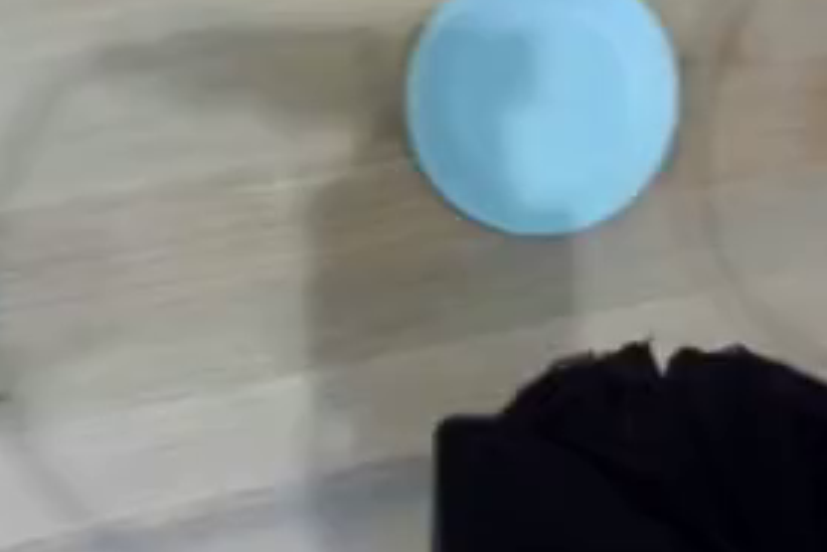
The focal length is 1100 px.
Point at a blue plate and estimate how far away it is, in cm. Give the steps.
Pixel: (544, 79)
Endpoints: (408, 98), (677, 98)
Span in pixels = 677 − 408 = 269 px
Actual span ≈ 11.4 cm
Distance from the camera = focal length × actual span / span in pixels = 1100 × 11.4 / 269 = 46.6 cm
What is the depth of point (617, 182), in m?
0.469
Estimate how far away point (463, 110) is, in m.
0.462
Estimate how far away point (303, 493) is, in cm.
48.0
